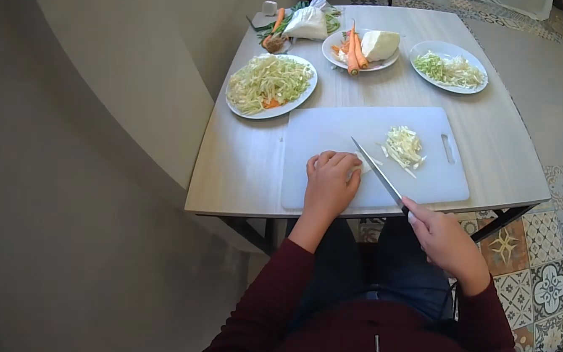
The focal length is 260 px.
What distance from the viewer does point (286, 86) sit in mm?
556

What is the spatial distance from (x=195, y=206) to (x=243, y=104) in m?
0.247

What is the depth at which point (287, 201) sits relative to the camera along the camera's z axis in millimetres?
467

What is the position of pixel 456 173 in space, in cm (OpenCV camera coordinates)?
(32.8, -0.2, 40.9)

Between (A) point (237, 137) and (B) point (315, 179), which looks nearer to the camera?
(B) point (315, 179)

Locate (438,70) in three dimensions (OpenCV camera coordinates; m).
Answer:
(0.372, -0.257, 0.505)

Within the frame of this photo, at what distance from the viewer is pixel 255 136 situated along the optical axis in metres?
0.558

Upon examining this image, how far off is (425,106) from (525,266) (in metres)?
1.077

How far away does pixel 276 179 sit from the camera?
0.493 metres

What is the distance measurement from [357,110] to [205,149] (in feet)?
1.148

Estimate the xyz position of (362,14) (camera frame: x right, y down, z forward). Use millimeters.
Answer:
(256, -558, 735)

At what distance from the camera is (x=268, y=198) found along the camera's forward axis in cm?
47.9

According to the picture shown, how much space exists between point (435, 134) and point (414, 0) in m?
2.718

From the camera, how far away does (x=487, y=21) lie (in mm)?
1716

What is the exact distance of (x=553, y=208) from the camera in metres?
0.835

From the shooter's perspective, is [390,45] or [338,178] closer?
[338,178]

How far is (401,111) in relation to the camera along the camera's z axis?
506mm

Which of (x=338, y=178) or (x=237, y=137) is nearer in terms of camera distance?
(x=338, y=178)

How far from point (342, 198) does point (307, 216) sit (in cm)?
6.3

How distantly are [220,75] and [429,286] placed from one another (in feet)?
2.471

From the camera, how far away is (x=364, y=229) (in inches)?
43.82
